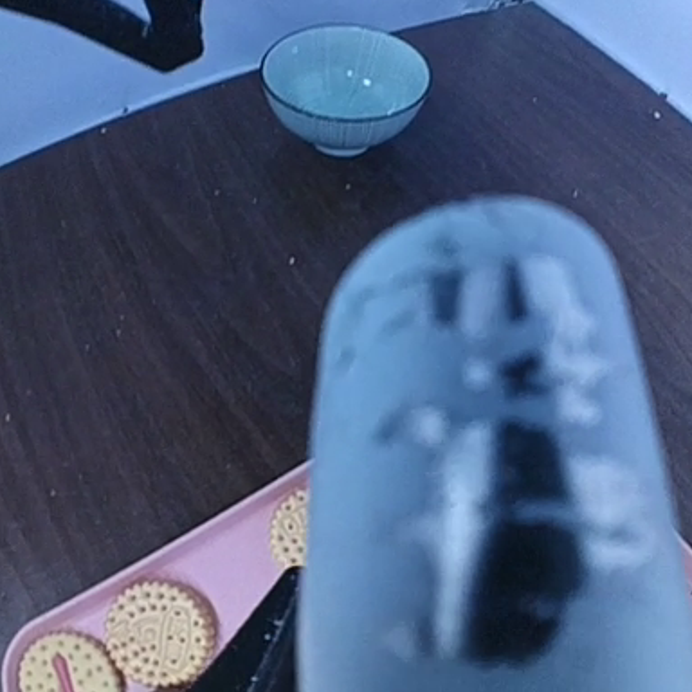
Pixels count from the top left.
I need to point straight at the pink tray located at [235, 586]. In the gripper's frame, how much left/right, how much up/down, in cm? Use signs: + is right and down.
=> (-8.8, 13.7)
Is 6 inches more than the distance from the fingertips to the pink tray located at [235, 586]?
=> No.
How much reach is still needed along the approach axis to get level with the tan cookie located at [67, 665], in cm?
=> 4.3
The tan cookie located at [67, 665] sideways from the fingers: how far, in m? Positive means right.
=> -0.157
